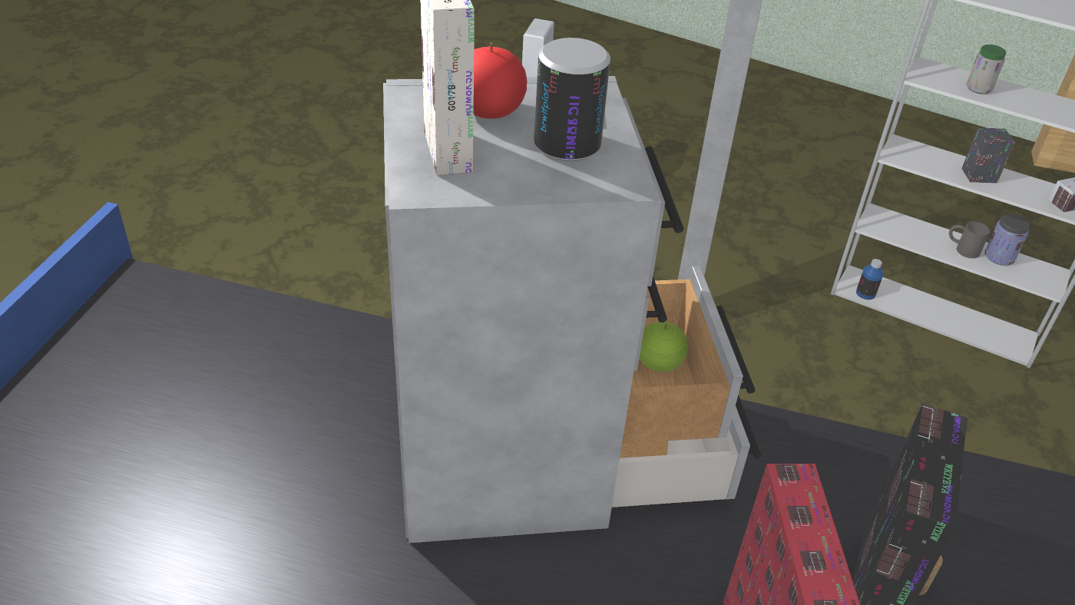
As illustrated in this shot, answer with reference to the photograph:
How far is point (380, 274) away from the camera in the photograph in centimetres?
309.0

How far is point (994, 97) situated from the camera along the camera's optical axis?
258.8 centimetres

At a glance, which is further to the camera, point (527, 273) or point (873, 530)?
point (873, 530)

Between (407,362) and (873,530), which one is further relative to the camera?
(873,530)

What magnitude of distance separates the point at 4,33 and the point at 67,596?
3.646 meters

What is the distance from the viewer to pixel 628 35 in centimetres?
442.2

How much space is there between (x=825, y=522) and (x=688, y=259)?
1775mm

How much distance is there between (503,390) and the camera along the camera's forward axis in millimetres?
1169

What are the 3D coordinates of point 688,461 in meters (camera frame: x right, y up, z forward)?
(0.205, -0.216, 1.342)

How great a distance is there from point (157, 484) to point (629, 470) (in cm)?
66.5

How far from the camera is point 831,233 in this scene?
3.375 m

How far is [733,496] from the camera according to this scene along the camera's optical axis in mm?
1404

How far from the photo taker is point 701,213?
268.0 cm

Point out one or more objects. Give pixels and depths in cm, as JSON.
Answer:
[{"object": "can", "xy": [570, 98], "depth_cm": 100.6}]

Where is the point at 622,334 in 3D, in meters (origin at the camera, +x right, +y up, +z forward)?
(0.097, -0.037, 1.132)

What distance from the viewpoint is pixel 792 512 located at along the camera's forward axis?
106.2 cm

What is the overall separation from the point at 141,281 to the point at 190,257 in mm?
1444

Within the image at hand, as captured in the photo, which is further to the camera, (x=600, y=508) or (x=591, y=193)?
(x=600, y=508)
